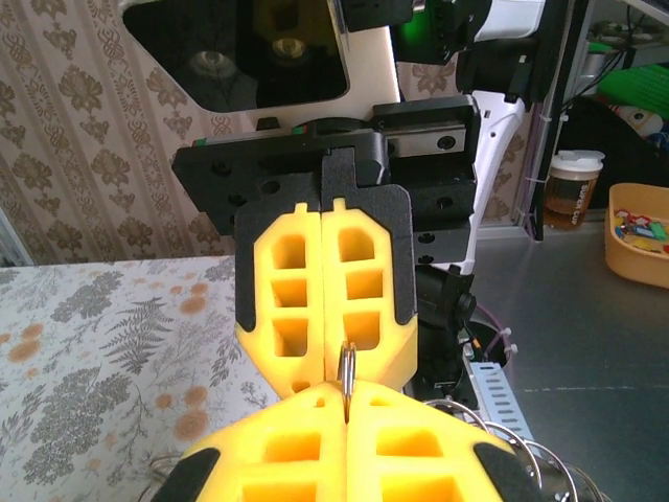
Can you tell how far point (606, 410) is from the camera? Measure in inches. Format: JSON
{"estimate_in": 18.5}
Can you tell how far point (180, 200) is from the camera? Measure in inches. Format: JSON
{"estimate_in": 30.1}
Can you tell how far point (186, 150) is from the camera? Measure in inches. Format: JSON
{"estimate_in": 5.3}
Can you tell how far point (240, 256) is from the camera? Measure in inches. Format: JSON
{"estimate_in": 4.7}
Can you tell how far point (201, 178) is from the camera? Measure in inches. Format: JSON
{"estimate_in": 5.3}
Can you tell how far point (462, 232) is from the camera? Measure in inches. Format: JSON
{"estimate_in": 6.1}
